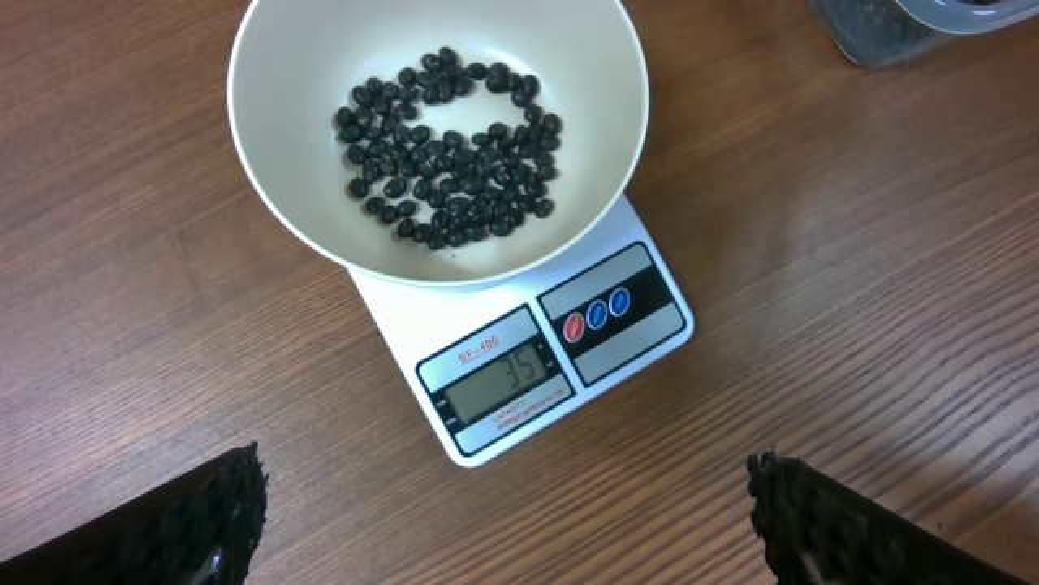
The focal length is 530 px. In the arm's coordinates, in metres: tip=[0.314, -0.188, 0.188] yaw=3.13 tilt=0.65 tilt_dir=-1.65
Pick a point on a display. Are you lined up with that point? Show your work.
Display: at (507, 376)
Where the gripper would land if lowered vertically: (498, 424)
Error right in the picture ≈ 0.004 m
Error up in the picture ≈ 0.025 m
Picture right, in the arm's axes = (cos(yaw), sin(yaw)) = (cos(3.13), sin(3.13)) = (-1.000, 0.012)
Picture up, in the arm's axes = (-sin(yaw), cos(yaw)) = (-0.012, -1.000)
Move = error right · picture right + error up · picture up = 0.004 · (-1.000, 0.012) + 0.025 · (-0.012, -1.000) = (-0.004, -0.025) m
Target = tip + move = (0.314, -0.188) + (-0.004, -0.025) = (0.310, -0.213) m
Length of the move = √((-0.004)² + (-0.025)²) = 0.025 m
Lined up (within 0.02 m)? 0.025 ≥ 0.02, so no
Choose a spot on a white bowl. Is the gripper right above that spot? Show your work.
White bowl: at (315, 46)
Where the gripper would land if lowered vertically: (498, 424)
Error right in the picture ≈ -0.091 m
Error up in the picture ≈ 0.175 m
Picture right, in the arm's axes = (cos(yaw), sin(yaw)) = (cos(3.13), sin(3.13)) = (-1.000, 0.012)
Picture up, in the arm's axes = (-sin(yaw), cos(yaw)) = (-0.012, -1.000)
Move = error right · picture right + error up · picture up = -0.091 · (-1.000, 0.012) + 0.175 · (-0.012, -1.000) = (0.089, -0.176) m
Target = tip + move = (0.314, -0.188) + (0.089, -0.176) = (0.403, -0.364) m
Length of the move = √(0.089² + (-0.176)²) = 0.197 m
Lined up (within 0.02 m)? 0.197 ≥ 0.02, so no
